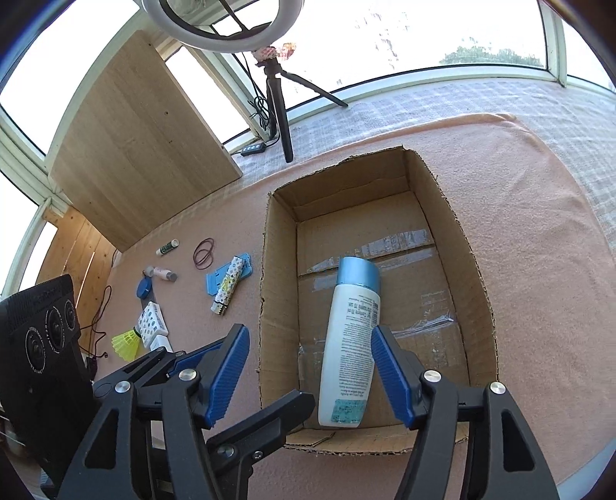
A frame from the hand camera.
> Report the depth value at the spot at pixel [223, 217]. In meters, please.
I'd estimate 0.402m.
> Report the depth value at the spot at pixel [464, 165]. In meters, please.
I'd estimate 0.241m.
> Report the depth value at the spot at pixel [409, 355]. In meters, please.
I'd estimate 0.086m.
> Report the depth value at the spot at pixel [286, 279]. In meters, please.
I'd estimate 0.246m.
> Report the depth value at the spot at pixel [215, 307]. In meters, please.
I'd estimate 0.298m.
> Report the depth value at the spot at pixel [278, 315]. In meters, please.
I'd estimate 0.215m.
